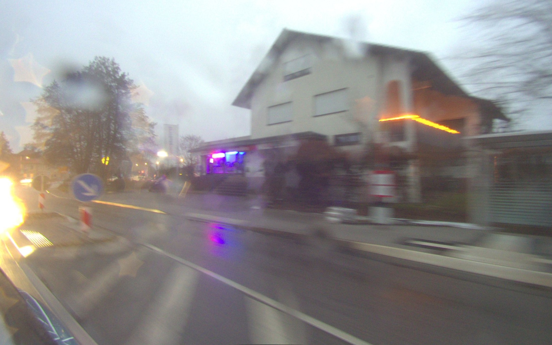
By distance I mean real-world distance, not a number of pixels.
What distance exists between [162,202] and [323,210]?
10.7m

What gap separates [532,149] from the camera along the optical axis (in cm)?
819

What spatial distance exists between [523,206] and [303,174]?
9258 mm

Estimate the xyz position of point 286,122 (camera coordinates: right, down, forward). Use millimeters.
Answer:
(1021, -3293, 20013)

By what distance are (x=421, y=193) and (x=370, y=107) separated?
21.8 ft

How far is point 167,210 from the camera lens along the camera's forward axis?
44.7 ft

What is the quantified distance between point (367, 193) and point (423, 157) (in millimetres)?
2914

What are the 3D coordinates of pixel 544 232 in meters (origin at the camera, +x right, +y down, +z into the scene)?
(7.34, 1.59, 7.73)

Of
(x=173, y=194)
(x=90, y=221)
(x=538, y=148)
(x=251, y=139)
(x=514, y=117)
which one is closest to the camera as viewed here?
(x=538, y=148)

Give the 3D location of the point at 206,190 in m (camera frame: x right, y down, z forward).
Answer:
(-5.11, 1.42, 22.45)

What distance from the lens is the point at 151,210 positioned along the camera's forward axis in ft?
46.3

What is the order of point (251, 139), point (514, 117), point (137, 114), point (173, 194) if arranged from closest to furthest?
point (514, 117), point (251, 139), point (173, 194), point (137, 114)

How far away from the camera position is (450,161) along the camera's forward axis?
1022 cm

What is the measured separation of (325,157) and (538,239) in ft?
23.0

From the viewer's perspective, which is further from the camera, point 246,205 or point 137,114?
point 137,114

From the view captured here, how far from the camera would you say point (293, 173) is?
1621 cm

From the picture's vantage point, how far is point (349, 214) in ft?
31.7

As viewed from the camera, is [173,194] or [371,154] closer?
[371,154]

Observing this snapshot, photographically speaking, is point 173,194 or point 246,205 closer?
point 246,205

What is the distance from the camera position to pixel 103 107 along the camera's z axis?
33.6 meters

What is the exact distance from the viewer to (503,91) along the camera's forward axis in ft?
33.2

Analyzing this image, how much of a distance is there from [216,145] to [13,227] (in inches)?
683

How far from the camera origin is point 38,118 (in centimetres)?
4121
